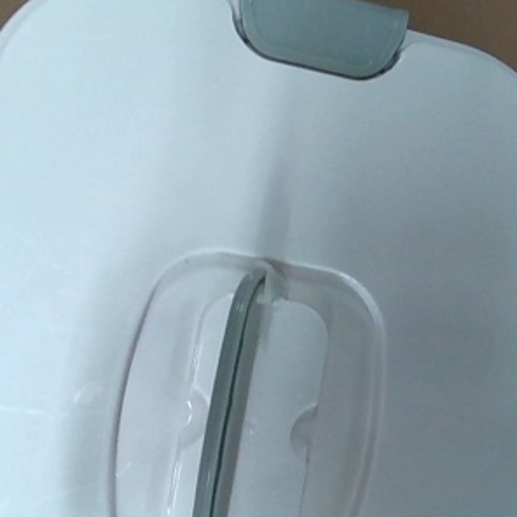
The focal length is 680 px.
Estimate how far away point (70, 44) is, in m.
0.248
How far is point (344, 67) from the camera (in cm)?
26.3
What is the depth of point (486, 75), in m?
0.276
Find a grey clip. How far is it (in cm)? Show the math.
Pixel: (323, 23)
Edge pixels: (238, 10), (399, 51)
Size in the image = √((399 - 238)² + (51 - 10)²) = 166 px
Physical size ≈ 6.5 cm
Distance from the camera = focal length × physical size / size in the image = 680 × 6.5 / 166 = 26.6 cm
